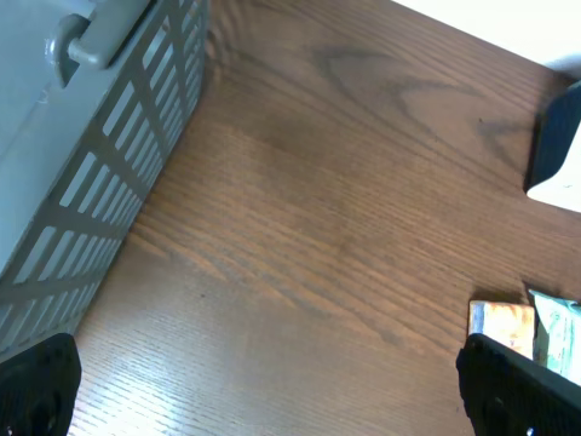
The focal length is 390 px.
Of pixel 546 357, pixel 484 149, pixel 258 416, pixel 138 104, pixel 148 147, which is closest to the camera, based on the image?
pixel 138 104

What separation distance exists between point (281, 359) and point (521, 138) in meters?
0.349

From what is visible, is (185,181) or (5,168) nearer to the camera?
(5,168)

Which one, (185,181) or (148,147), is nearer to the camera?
(148,147)

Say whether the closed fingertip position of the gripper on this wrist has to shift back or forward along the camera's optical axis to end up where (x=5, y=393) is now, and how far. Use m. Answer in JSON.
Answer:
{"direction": "back", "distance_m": 0.025}

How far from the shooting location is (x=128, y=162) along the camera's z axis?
238 mm

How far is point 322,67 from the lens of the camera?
41.3 cm

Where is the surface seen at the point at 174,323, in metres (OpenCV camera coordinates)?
(-0.106, 0.097, 0.353)

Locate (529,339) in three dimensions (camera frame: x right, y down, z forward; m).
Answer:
(0.225, 0.115, 0.383)

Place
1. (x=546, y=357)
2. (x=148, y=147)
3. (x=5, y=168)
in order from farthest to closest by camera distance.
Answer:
(x=546, y=357) → (x=148, y=147) → (x=5, y=168)

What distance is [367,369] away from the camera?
38.1 centimetres

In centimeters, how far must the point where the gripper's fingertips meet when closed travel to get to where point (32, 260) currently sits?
13.0

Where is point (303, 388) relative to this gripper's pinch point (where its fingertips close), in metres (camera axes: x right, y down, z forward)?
(0.018, 0.125, 0.273)

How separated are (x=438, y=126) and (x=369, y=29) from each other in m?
0.128

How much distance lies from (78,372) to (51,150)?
0.313 feet

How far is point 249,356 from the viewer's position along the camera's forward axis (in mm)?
362

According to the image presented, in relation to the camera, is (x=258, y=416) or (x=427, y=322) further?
(x=427, y=322)

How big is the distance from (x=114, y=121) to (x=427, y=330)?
0.345m

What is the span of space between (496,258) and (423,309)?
0.098 metres

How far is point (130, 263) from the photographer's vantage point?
352mm

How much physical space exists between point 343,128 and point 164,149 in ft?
0.607

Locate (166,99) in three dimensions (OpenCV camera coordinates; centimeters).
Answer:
(-8.2, -7.8, 25.5)

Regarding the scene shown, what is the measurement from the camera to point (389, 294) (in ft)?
1.295

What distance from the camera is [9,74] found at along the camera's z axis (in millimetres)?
355

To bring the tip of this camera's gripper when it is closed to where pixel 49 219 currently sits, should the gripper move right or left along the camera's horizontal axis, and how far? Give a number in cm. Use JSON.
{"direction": "left", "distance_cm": 9.8}

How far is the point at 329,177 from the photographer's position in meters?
0.399

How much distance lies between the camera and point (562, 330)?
38.3cm
